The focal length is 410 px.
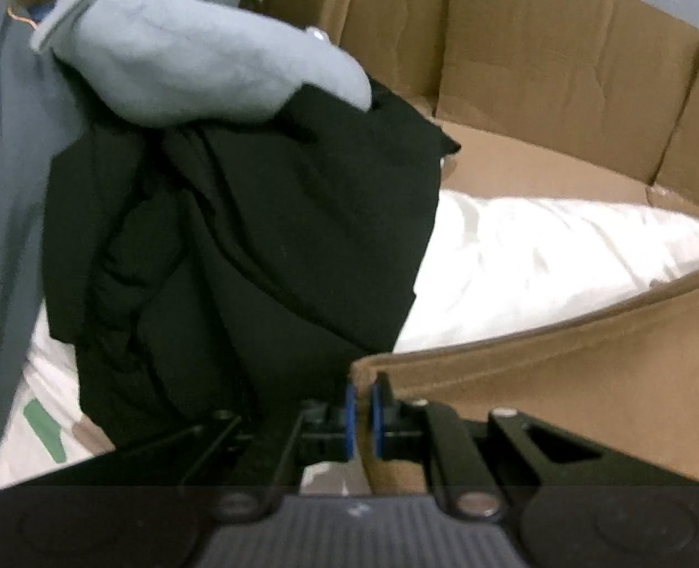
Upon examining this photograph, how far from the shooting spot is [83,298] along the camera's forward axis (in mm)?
207

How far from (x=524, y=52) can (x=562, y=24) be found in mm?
54

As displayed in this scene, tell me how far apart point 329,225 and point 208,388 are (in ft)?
0.371

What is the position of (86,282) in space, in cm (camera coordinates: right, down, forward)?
(-15.5, 0.0, 20.9)

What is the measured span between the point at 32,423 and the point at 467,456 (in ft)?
0.961

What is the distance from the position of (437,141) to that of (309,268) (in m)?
0.122

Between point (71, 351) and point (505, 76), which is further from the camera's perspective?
point (505, 76)

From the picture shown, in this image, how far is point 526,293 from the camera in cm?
27.8

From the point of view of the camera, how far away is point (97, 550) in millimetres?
42

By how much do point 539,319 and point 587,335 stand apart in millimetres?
65

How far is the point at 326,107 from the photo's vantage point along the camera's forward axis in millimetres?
231

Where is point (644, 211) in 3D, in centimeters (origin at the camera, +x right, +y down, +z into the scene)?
(29.7, -7.1, 33.6)

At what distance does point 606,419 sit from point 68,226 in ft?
1.098

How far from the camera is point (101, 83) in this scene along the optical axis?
198mm

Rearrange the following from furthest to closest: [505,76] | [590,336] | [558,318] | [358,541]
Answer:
1. [505,76]
2. [558,318]
3. [590,336]
4. [358,541]

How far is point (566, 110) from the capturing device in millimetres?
382

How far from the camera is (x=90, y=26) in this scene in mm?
171

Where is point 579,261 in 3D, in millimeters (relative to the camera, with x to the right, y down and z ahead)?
(183, -17, 294)

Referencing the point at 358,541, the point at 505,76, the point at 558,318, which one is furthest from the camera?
the point at 505,76

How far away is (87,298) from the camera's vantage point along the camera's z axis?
0.212 metres

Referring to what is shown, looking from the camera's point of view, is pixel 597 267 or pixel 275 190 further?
pixel 597 267

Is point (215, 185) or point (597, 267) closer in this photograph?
point (215, 185)

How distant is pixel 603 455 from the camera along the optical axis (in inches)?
2.63
